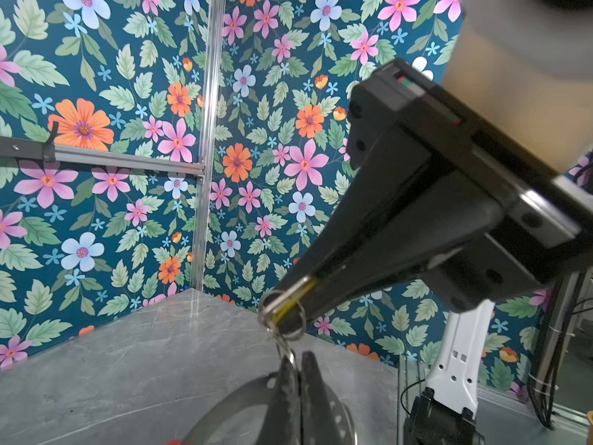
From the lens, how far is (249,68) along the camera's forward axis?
2.596 feet

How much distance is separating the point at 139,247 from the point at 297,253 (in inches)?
18.00

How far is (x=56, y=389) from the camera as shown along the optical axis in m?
0.452

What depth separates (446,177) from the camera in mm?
83

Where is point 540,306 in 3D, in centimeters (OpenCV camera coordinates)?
(55.9, 17.9, 55.2)

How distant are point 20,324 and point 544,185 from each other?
80.5 centimetres

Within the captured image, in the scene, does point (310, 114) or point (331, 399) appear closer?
point (331, 399)

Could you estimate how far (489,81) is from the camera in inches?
3.12

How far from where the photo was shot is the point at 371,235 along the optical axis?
0.094m

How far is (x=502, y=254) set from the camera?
3.71 inches

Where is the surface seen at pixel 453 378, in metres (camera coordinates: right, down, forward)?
(0.226, 0.209, 0.348)

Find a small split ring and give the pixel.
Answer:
(304, 324)

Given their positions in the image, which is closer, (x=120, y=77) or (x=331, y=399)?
(x=331, y=399)

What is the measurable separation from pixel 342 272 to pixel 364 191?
0.092ft

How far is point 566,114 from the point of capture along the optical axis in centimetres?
6.7

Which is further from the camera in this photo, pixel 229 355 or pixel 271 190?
pixel 271 190

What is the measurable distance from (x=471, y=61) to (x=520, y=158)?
0.113 ft

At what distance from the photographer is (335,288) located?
8.5 centimetres
